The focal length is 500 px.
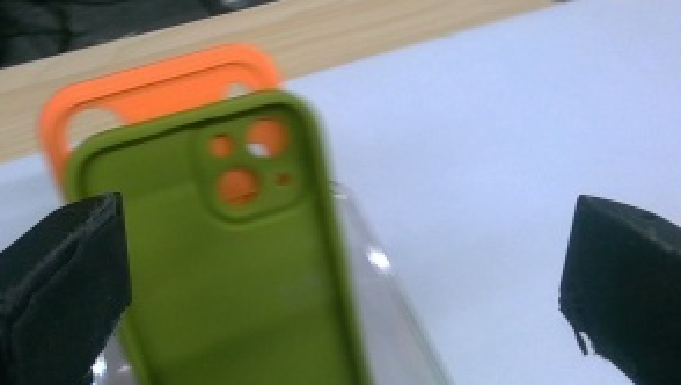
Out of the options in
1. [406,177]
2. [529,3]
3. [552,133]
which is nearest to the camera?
[406,177]

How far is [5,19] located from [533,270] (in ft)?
4.80

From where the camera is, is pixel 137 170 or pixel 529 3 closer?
pixel 137 170

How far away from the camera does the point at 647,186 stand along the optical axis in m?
0.30

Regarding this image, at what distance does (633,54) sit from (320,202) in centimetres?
29.6

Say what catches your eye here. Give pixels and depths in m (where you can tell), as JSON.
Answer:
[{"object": "orange case", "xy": [144, 100]}, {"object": "rack", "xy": [411, 369], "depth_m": 0.227}, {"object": "green case", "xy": [239, 291], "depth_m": 0.164}]

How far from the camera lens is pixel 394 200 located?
0.27 metres

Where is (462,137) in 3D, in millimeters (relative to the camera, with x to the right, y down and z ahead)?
(71, -32, 301)

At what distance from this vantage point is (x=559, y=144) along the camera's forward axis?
0.31 meters

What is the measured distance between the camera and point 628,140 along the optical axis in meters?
0.31

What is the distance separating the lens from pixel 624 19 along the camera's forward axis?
1.231ft

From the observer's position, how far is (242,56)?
161 mm

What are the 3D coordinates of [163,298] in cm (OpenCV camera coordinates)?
(-5.7, 3.4, 15.6)

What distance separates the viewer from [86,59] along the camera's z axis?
1.100ft

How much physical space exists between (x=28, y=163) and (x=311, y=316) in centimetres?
19.3

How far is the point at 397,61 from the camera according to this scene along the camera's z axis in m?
0.33

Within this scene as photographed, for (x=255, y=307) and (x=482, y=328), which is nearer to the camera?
(x=255, y=307)

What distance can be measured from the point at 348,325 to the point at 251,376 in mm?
37
